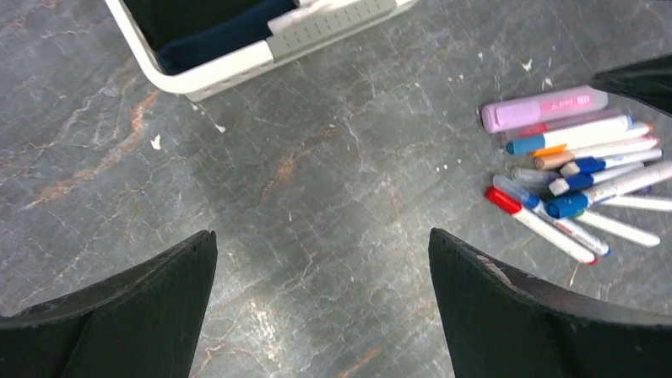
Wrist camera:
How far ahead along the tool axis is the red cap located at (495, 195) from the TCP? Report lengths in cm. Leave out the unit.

11.1

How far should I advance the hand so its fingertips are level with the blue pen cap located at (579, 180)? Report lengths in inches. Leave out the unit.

4.7

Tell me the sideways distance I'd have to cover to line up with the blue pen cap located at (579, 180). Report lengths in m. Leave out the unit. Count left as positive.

-0.219

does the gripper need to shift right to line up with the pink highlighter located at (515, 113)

yep

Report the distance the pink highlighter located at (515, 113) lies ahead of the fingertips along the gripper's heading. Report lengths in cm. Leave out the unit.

15.9

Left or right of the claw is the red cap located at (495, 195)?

right

